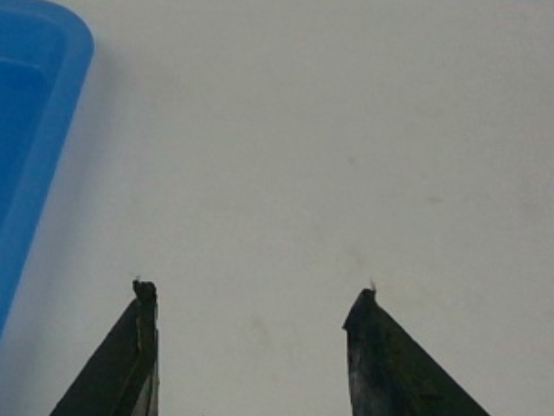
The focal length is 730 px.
depth from camera for the spot at (242, 108)
(Unit: mm) Answer in JSON. Answer: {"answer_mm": 407}
Checking: how far is the spot at (524, 282) from my camera right now in mm? Answer in JSON. Answer: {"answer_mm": 381}
Could you figure out which of the spot at (533, 373) and the spot at (131, 415) is farther away? Answer in JSON. Answer: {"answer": "spot at (533, 373)"}
